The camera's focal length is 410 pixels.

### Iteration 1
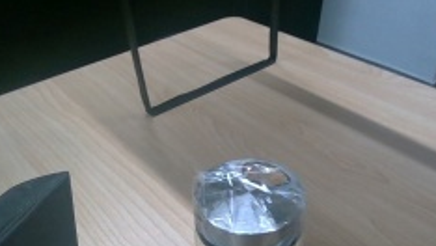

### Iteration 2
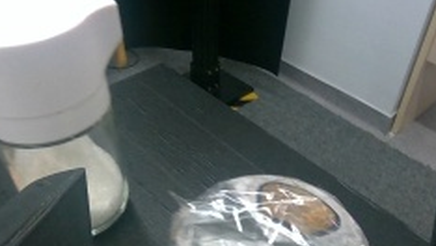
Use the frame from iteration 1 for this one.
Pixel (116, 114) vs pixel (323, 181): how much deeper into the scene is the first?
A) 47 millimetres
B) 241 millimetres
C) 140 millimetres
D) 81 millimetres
C
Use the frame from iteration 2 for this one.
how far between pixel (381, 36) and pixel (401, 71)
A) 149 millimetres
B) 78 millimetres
A
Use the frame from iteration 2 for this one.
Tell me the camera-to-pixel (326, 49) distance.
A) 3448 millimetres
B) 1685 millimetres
B
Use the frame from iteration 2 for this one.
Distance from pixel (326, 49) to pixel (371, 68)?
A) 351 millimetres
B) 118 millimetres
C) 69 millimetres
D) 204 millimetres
D
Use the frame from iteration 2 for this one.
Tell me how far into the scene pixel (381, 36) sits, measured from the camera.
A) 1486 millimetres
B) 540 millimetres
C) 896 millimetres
A
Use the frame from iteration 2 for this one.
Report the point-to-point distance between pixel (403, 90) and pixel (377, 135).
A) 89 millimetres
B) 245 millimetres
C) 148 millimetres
B
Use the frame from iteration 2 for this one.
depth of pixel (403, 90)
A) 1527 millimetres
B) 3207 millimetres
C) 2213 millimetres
A
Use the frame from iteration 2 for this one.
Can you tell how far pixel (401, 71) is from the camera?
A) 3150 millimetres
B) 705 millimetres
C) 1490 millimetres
C
